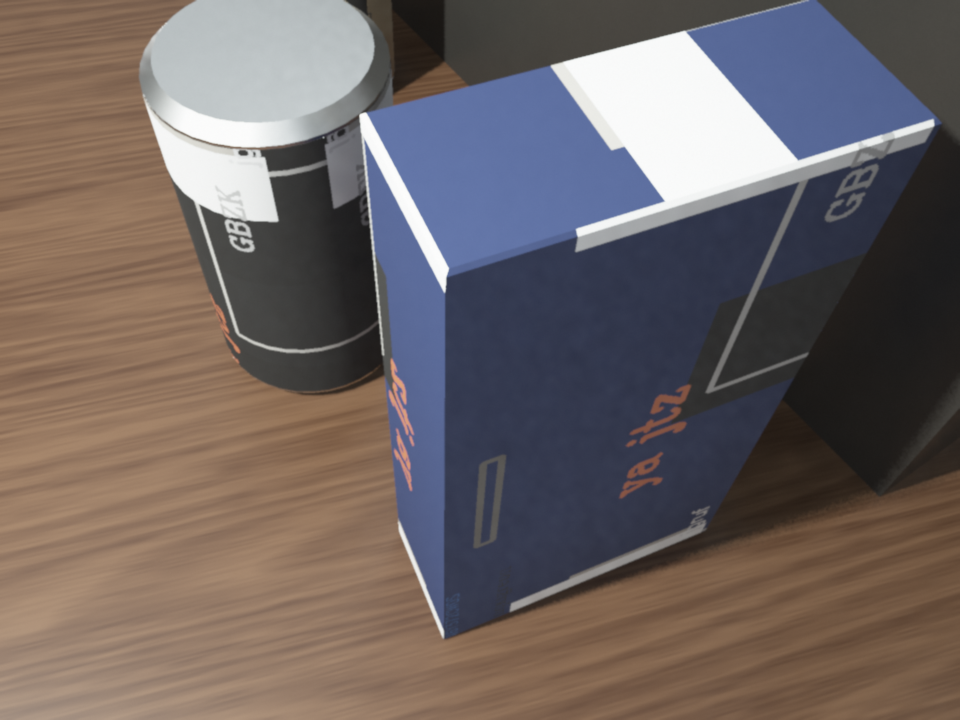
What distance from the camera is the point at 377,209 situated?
16.5 cm

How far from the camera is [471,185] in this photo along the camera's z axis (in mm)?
144

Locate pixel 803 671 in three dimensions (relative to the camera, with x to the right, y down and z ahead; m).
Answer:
(0.097, 0.094, 0.275)

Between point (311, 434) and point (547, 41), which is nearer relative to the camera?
point (311, 434)

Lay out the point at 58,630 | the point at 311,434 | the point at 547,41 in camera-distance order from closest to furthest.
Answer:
1. the point at 58,630
2. the point at 311,434
3. the point at 547,41

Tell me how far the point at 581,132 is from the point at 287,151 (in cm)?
10.1

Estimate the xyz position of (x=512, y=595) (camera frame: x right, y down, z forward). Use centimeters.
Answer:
(1.0, 6.9, 26.9)

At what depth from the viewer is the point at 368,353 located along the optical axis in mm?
314

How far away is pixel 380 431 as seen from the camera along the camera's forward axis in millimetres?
316

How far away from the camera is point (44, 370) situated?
32.6 cm

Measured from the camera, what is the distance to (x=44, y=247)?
35.8 cm

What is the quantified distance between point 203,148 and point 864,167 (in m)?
0.154

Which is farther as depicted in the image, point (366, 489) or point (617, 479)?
point (366, 489)

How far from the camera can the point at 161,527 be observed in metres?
0.294

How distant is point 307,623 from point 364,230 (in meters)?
0.120

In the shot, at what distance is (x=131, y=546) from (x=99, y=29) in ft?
0.885

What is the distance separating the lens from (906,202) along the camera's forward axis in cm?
24.4
